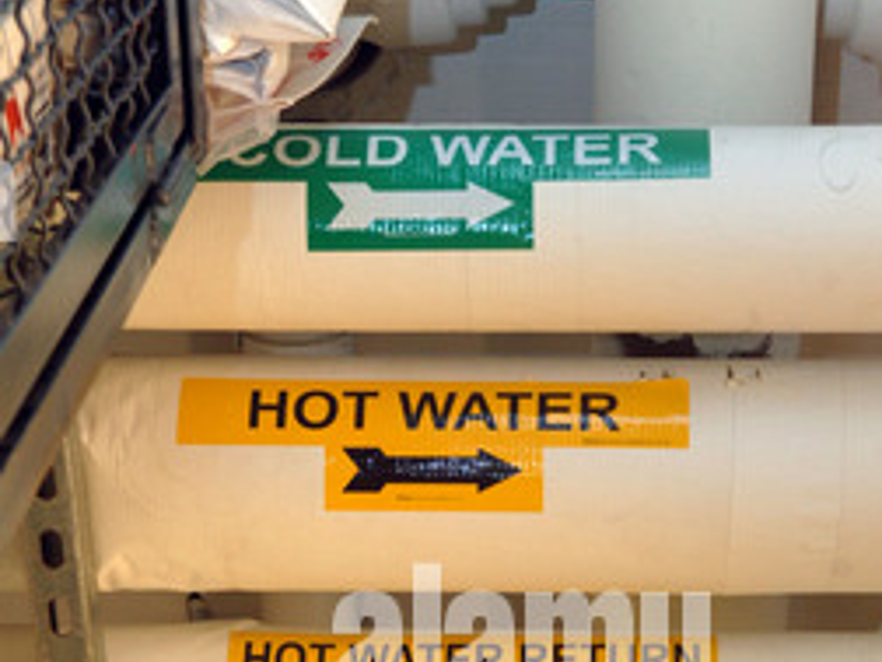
How much distance separates the camera from the yellow label at (x=432, y=432)? I need it in feet. Just the number. -> 4.8
Under 9.5ft from the camera, the surface at (x=852, y=281)? -> Yes
The surface at (x=523, y=383) is how far from the camera? I need it in feet. Just the number. -> 4.9
What's the depth to the surface at (x=323, y=516)? I need it in feet. Just the number. -> 4.8
How far back from the lens is the surface at (x=719, y=457)? I need it in feet. Just the number. -> 4.7
